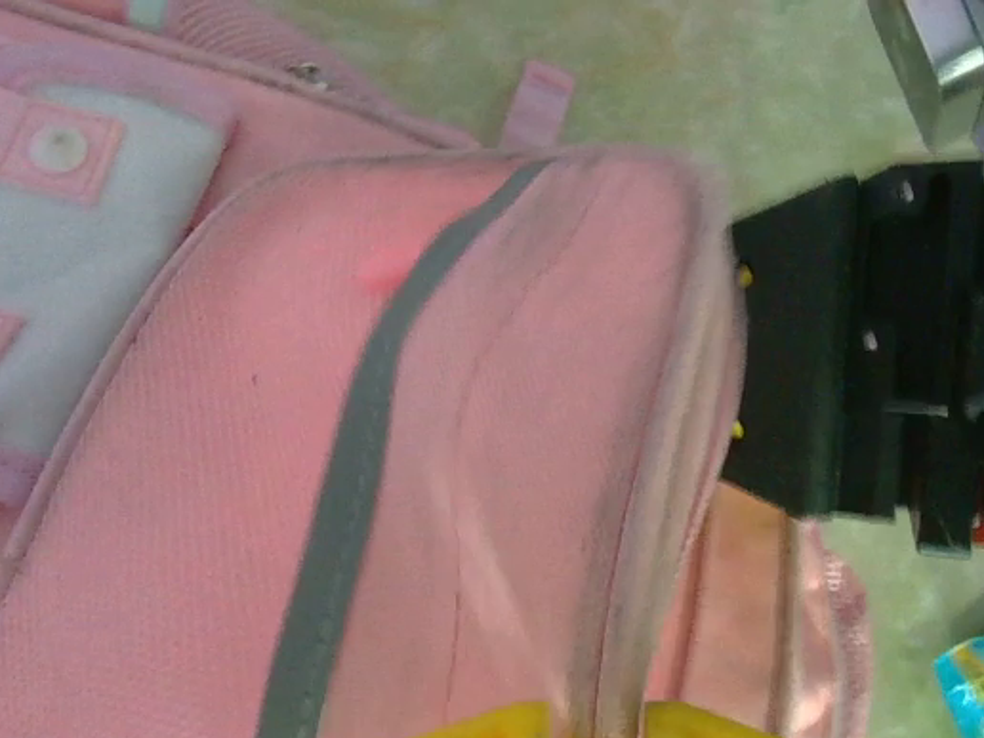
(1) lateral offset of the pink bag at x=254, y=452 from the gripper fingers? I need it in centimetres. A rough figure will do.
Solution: left: 8 cm
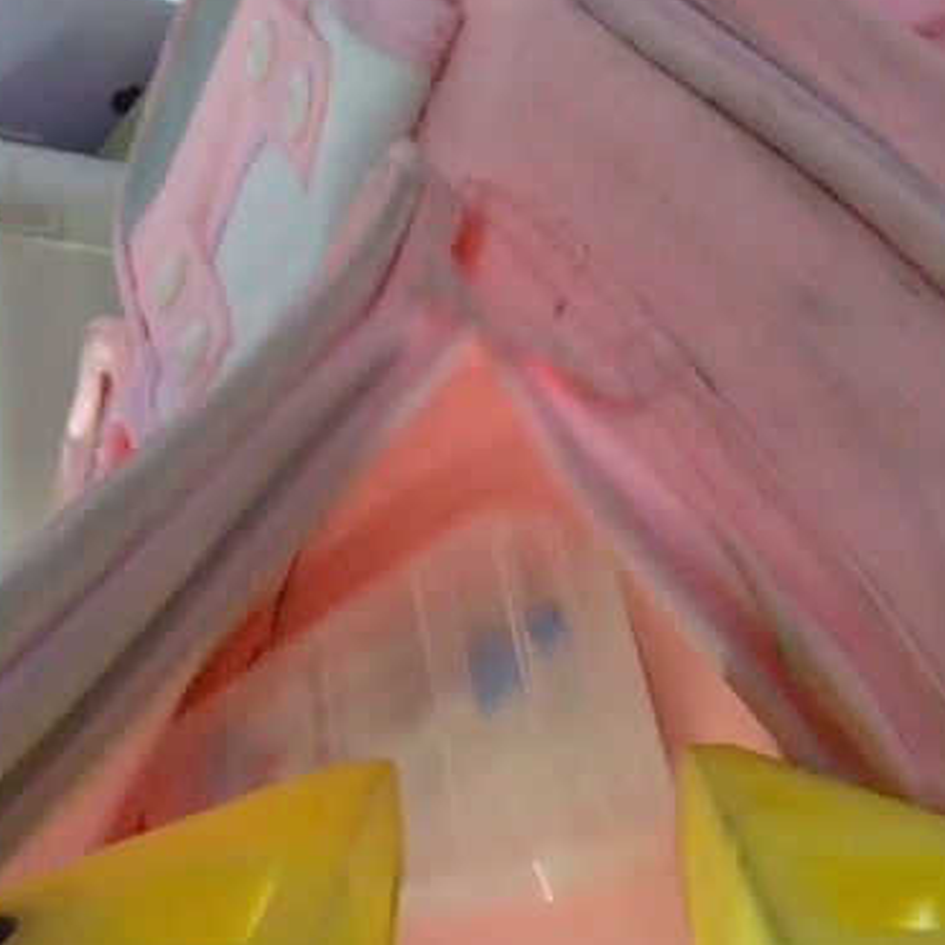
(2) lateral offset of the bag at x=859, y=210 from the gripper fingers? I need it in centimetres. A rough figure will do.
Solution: right: 4 cm
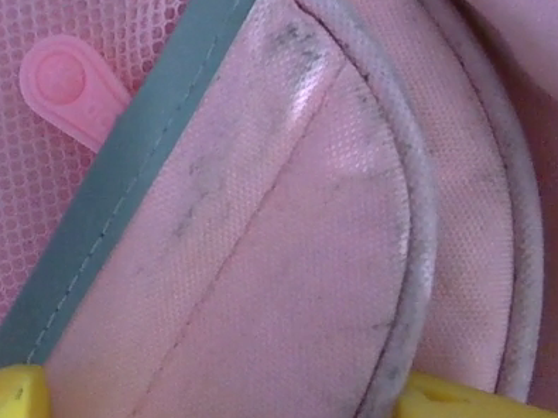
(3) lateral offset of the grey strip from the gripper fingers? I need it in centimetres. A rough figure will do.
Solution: left: 1 cm
